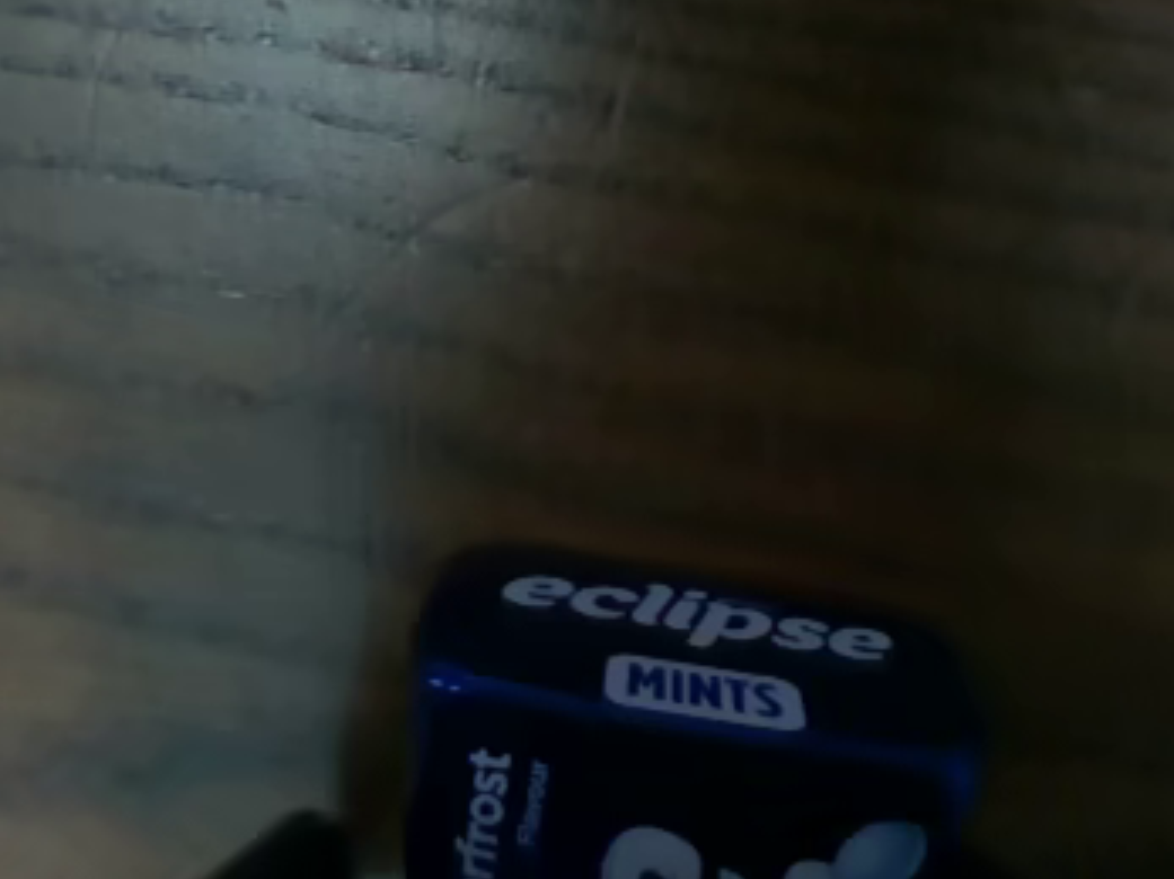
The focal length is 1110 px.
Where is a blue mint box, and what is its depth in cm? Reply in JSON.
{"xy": [698, 738], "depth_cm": 7.2}
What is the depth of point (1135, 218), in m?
0.08
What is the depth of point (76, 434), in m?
0.09
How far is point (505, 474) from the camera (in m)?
0.09
